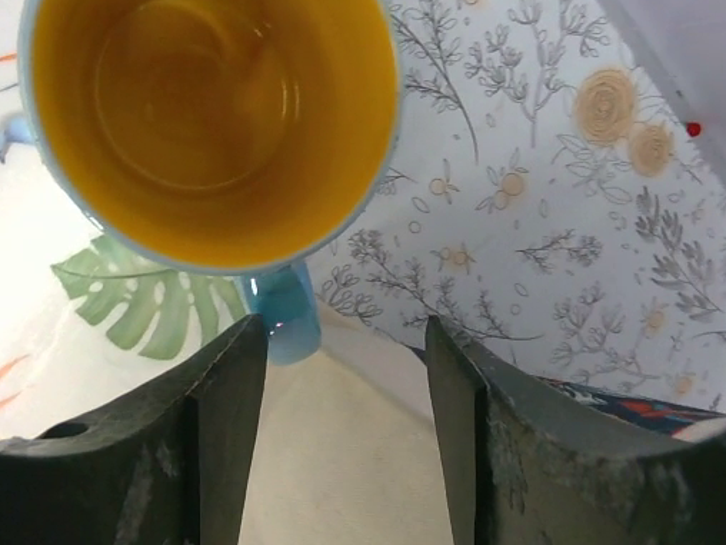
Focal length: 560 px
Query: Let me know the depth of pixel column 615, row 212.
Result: 12.3 in
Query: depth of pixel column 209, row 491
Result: 3.7 in
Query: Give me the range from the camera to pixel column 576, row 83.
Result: 11.1 in
